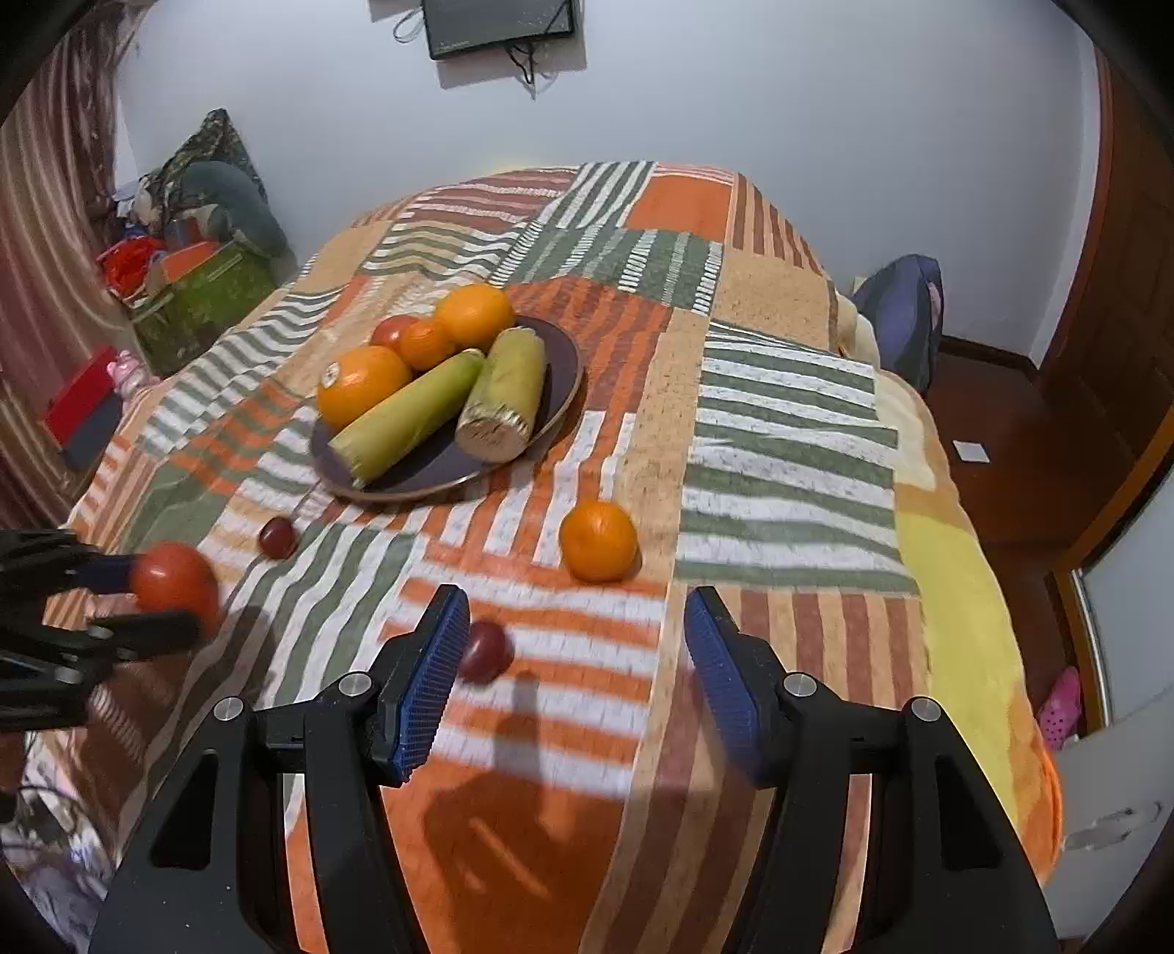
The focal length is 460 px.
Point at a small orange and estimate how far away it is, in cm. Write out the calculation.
Pixel: (596, 534)
Edges: (598, 500), (598, 582)
Apparent span = 582 − 500 = 82 px
Real span ≈ 3.4 cm
Depth = focal length × real span / apparent span = 460 × 3.4 / 82 = 19.1 cm
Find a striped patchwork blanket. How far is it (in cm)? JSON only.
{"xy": [577, 809], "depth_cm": 12.7}
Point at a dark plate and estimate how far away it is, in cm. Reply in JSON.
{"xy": [438, 465], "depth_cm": 24.7}
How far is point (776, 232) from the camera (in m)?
0.445
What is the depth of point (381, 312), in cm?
40.5
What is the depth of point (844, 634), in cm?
15.9
